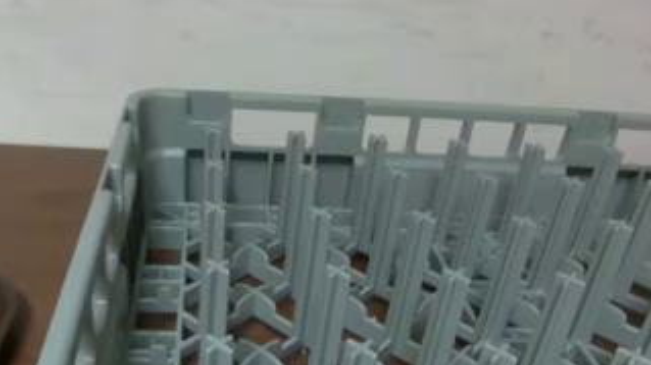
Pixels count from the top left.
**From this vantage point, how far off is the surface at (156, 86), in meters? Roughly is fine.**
0.57 meters

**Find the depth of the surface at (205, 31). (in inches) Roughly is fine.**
22 inches

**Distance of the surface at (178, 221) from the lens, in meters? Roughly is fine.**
0.45 meters

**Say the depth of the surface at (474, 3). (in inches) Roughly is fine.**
23 inches

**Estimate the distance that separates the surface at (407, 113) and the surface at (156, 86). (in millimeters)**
228 millimeters

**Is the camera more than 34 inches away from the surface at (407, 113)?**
nope

